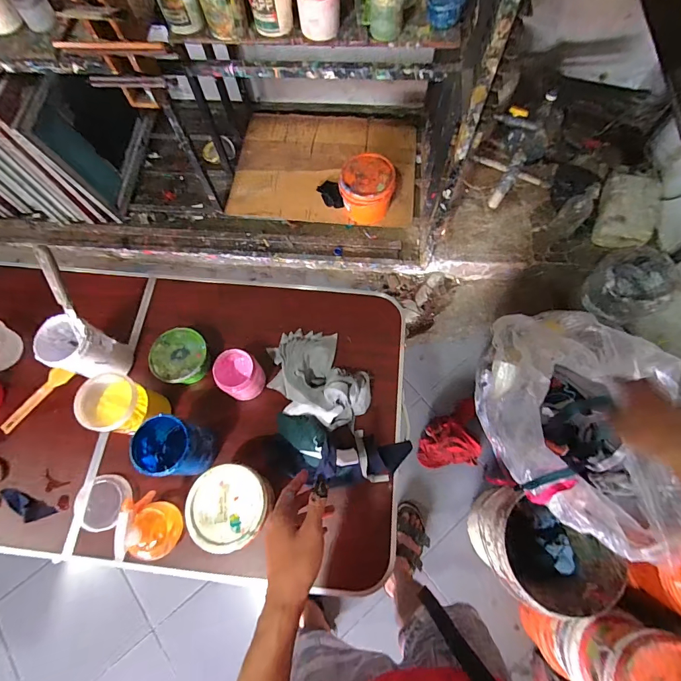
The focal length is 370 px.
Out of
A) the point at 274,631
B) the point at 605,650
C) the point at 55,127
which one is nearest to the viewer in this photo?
the point at 274,631

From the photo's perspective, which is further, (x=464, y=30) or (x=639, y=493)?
(x=464, y=30)

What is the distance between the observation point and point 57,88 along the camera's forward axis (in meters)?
1.387

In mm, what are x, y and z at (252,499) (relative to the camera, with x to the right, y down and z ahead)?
(-140, 254, 592)

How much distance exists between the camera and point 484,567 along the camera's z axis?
1232mm

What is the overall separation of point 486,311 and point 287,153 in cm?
116.5

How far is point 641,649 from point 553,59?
6.339 feet

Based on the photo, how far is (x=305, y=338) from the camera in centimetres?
78.9

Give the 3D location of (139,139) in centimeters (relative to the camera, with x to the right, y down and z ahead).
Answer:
(-94.5, -94.8, 174.8)

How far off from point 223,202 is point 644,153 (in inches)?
67.91

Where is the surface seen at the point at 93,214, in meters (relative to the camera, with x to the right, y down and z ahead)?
(-1.049, -0.535, 1.575)

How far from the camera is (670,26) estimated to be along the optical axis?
3.155 ft

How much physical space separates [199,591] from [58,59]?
1714 millimetres

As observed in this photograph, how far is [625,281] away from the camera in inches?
57.25

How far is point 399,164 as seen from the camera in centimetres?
170.6

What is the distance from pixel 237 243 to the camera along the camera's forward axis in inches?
62.63

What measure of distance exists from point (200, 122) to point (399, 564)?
2037 mm

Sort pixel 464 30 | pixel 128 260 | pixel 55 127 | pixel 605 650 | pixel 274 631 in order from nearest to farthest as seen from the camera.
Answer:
pixel 274 631
pixel 605 650
pixel 464 30
pixel 55 127
pixel 128 260

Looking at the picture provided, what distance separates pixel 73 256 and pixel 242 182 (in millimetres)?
818

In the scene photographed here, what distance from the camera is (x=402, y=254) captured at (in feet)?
5.034

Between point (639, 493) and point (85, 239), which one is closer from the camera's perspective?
point (639, 493)

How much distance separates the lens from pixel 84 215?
1.579 metres

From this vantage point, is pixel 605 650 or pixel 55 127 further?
pixel 55 127
